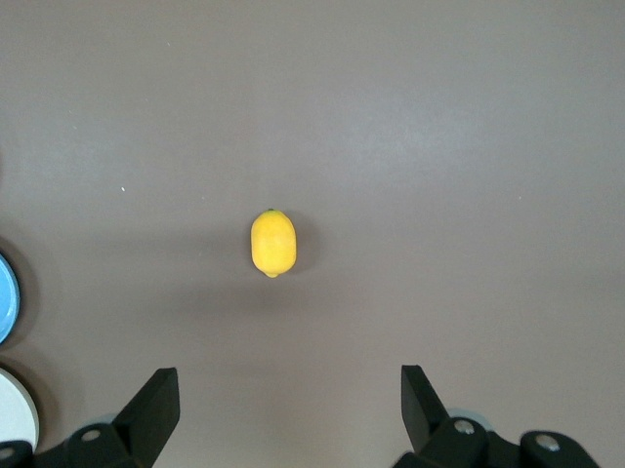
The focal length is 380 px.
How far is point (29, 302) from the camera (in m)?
0.576
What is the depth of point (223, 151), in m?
0.528
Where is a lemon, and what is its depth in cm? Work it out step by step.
Position in the image: (274, 246)
Endpoints: (271, 209), (275, 276)
Span in the image = sqrt((275 - 271)**2 + (276 - 209)**2) = 67 px
Actual span ~ 8.9 cm
Distance from the camera = focal length * actual span / span in the image = 380 * 8.9 / 67 = 50.5 cm
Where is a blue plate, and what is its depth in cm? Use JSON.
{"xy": [10, 290], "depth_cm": 55.9}
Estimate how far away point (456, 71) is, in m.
0.495
